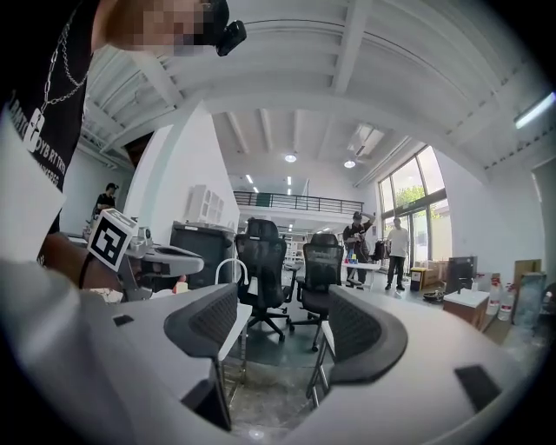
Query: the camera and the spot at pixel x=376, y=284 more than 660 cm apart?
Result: Nope
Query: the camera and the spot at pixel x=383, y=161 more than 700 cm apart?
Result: Nope
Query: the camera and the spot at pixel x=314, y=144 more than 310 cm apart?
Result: Yep
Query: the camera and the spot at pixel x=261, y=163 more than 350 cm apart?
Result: Yep
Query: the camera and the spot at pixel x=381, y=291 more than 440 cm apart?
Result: Nope
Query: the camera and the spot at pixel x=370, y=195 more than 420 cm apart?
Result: Yep
